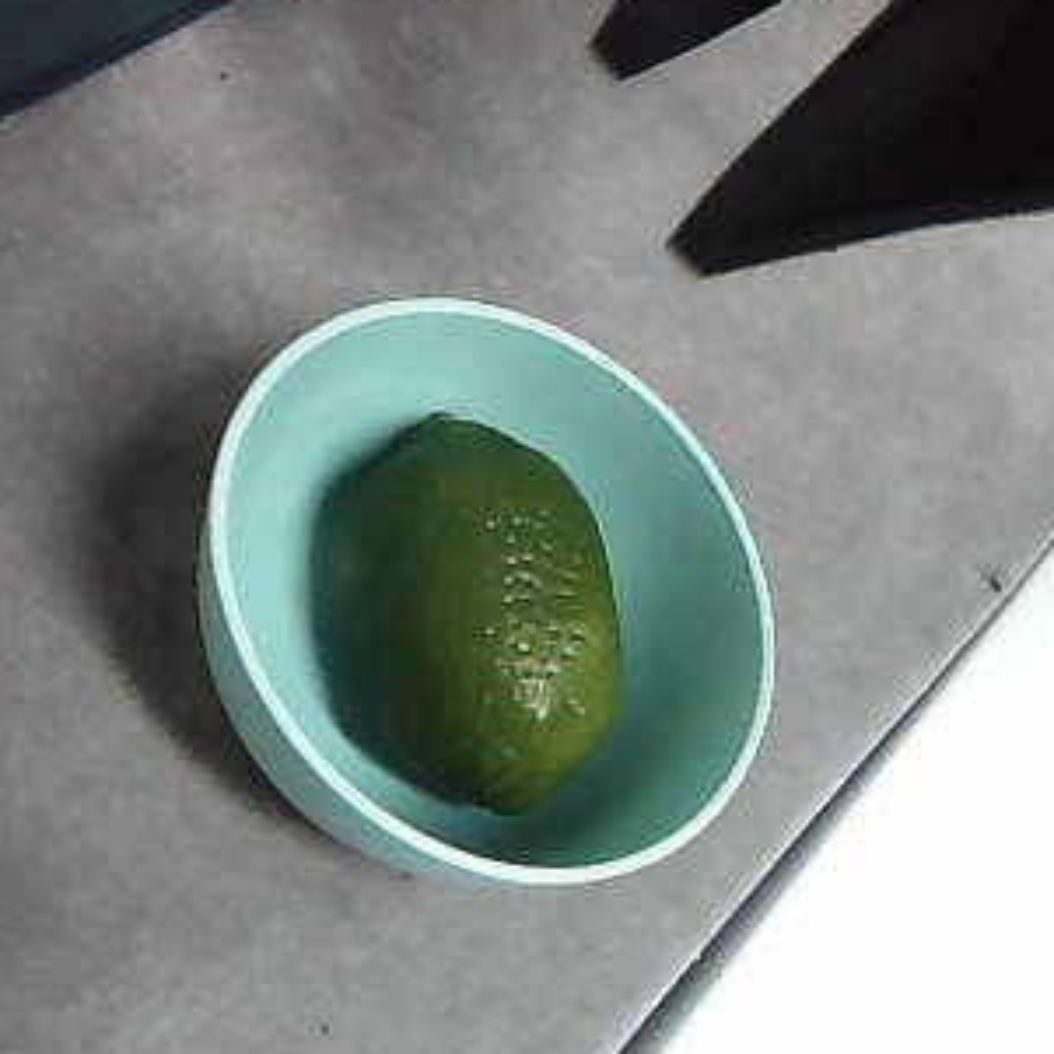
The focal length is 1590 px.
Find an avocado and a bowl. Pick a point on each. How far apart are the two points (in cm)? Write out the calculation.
Avocado: at (467, 607), depth: about 30.1 cm
Bowl: at (288, 446), depth: about 31.9 cm
Gap in the image plane: about 5.0 cm
Depth gap = 31.9 - 30.1 = 1.8 cm
Total distance = sqrt(gap in the image plane^2 + depth gap^2) = sqrt(5.0^2 + 1.8^2) = 5.3 cm
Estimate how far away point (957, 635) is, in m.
0.432
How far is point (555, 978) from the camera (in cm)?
34.3
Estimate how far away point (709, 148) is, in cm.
44.5
